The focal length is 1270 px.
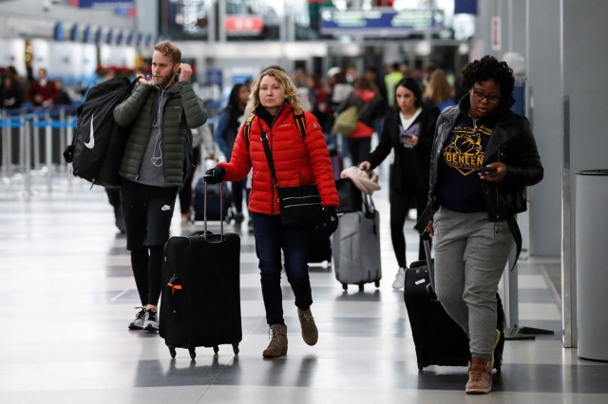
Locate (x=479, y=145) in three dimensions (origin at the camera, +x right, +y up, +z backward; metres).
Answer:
(0.86, 0.28, -6.21)

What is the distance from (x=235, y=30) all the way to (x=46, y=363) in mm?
50434

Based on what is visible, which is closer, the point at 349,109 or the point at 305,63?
the point at 349,109

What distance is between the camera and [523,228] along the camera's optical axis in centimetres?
1248

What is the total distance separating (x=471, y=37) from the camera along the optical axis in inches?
2163

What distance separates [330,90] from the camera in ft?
90.6

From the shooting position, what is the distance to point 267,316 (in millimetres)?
7375

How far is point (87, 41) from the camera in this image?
43062 mm

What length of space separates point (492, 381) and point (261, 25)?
51773 mm

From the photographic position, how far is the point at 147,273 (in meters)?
8.32

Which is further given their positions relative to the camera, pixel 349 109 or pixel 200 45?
pixel 200 45

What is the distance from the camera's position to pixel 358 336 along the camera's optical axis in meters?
8.04

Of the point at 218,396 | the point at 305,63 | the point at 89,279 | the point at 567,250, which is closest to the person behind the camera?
the point at 218,396

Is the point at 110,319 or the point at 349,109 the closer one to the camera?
the point at 110,319

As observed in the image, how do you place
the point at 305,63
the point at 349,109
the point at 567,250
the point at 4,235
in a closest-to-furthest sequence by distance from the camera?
the point at 567,250, the point at 4,235, the point at 349,109, the point at 305,63

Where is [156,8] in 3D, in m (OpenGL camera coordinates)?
(-6.86, 9.03, -59.12)

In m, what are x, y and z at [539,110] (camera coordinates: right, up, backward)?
(2.24, 0.87, -12.12)

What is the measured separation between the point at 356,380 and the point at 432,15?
4644 centimetres

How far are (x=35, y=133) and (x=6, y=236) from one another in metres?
8.34

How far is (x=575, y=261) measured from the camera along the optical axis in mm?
7738

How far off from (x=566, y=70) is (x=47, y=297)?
446 centimetres

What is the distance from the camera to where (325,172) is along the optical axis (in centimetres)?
715

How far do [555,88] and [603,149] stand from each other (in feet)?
14.7
